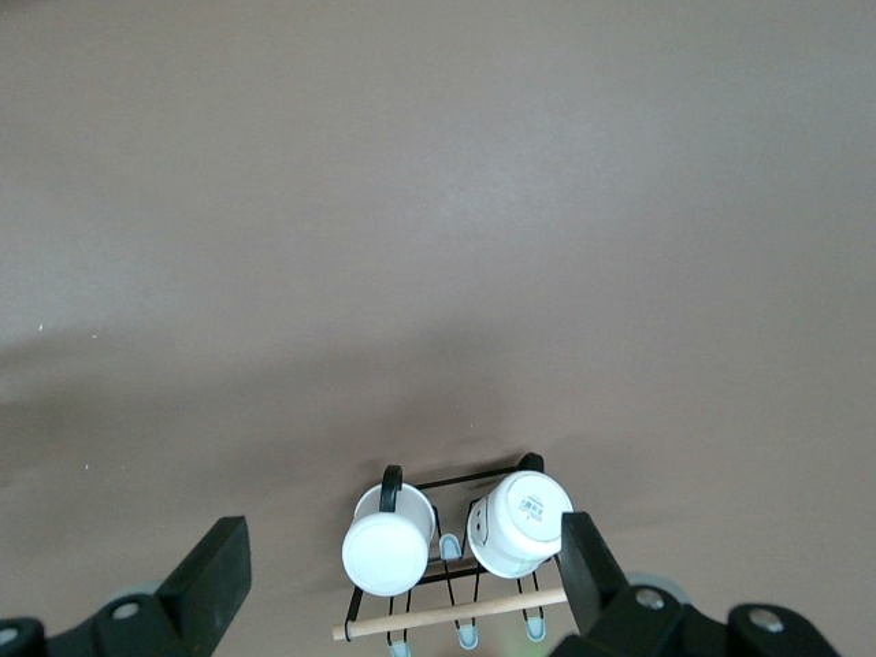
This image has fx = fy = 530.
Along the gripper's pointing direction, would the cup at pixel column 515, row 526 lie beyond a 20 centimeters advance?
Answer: Yes.
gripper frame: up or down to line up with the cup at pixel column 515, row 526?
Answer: You'd move down.
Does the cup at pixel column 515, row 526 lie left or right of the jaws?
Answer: Confirmed: right.
